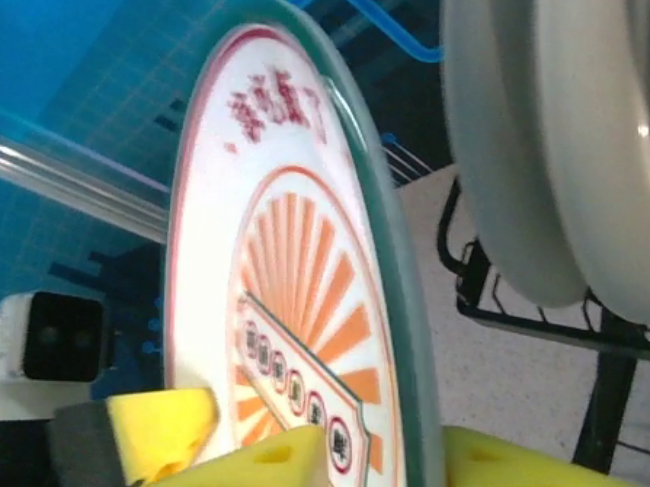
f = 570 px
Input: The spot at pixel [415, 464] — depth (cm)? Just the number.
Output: 6.7
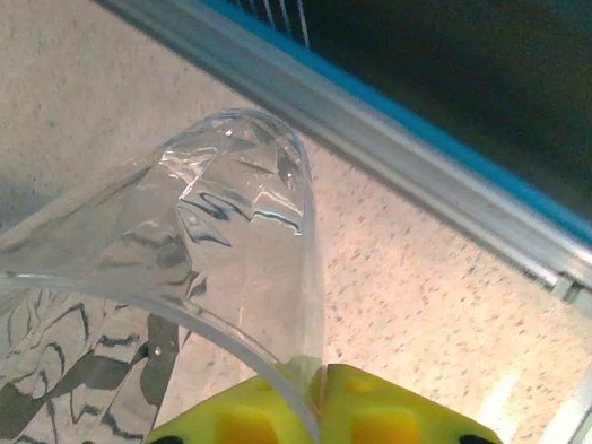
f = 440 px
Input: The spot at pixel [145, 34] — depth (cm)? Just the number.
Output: 39.9
